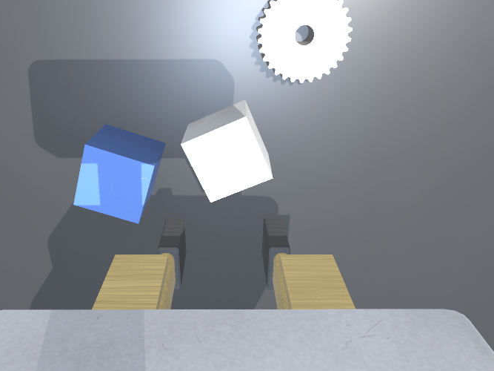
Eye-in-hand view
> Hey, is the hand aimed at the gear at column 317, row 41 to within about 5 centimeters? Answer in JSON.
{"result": false}
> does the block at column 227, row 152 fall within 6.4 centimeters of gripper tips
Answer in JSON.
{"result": true}
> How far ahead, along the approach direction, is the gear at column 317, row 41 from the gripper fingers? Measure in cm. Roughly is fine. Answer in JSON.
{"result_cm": 5}
